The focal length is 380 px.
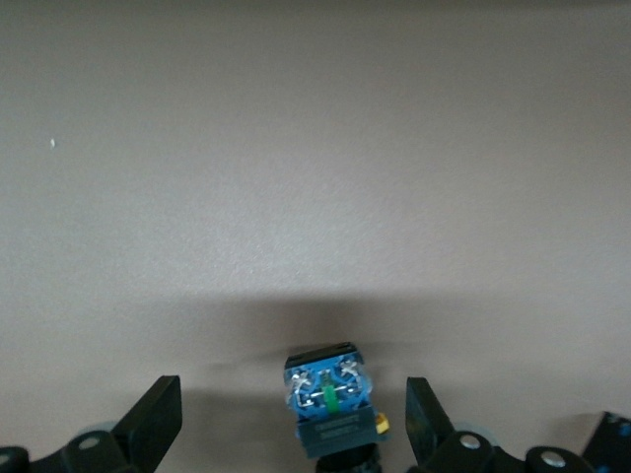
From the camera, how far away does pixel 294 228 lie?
0.621 ft

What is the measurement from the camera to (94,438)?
4.10 inches

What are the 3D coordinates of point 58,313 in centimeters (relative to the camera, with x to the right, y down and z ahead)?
(-12.4, 3.5, 18.1)

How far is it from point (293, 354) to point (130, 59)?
0.171 meters

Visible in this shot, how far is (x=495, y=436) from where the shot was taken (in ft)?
0.601

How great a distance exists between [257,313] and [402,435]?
0.298ft

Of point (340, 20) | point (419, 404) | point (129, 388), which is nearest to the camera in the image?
point (419, 404)

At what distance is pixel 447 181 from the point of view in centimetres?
19.5

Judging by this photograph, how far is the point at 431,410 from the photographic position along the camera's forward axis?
0.401ft

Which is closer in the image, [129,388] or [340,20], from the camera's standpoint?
[129,388]

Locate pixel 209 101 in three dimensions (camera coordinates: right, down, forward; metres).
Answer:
(-0.056, -0.071, 0.194)

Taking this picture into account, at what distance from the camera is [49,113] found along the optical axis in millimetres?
191

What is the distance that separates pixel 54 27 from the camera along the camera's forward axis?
0.641 ft

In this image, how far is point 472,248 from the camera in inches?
7.56

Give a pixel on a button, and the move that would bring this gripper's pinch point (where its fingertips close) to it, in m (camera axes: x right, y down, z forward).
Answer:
(327,399), offset (0.014, 0.006, -0.001)

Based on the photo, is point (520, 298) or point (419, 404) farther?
point (520, 298)

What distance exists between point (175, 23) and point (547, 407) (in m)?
0.271

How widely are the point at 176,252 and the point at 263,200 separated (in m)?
0.049
